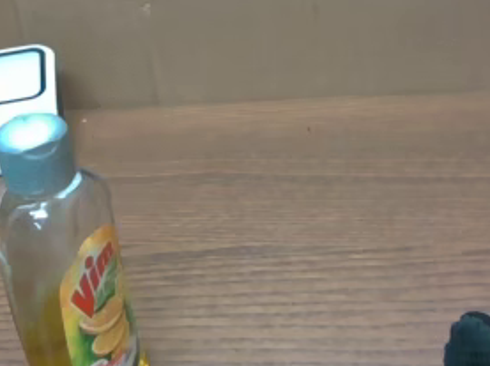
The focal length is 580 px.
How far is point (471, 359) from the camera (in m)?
0.087
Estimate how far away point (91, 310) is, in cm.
25.4
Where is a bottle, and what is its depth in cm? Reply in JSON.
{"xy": [59, 246], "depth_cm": 24.0}
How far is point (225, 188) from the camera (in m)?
0.478
